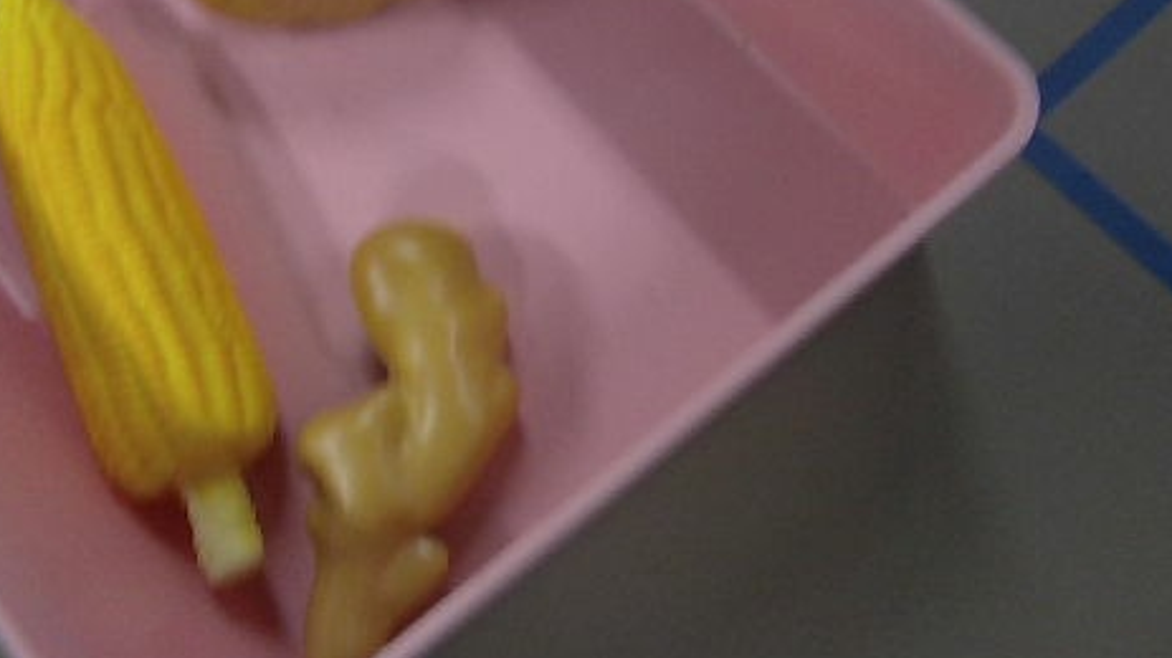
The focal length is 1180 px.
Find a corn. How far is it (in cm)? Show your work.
Location: (148, 322)
Endpoints: (44, 299), (210, 238)
Size in the image = √((210 − 44)² + (299 − 238)²) = 177 px
Actual size ≈ 4.6 cm
Distance from the camera = focal length × actual size / size in the image = 1180 × 4.6 / 177 = 30.7 cm
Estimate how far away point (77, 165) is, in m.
0.326
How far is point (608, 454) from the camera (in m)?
0.332
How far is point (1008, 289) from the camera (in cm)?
32.6
